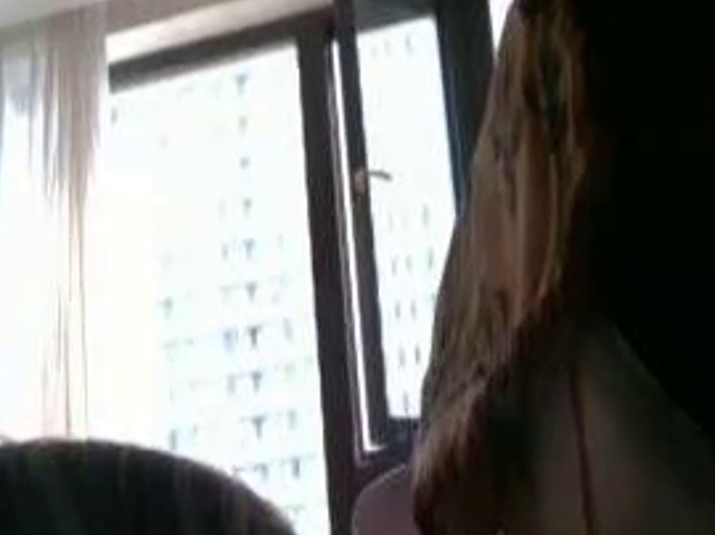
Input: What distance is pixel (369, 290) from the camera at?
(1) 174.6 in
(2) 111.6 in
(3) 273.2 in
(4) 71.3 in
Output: 2
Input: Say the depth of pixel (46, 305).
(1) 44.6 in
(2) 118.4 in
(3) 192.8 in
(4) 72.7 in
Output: 2
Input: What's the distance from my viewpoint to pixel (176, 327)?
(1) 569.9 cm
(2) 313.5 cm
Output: 2
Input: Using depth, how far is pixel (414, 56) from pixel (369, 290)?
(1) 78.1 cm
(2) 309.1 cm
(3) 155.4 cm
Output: 1
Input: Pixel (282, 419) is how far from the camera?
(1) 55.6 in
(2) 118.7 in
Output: 2
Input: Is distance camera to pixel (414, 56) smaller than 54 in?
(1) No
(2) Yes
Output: 1
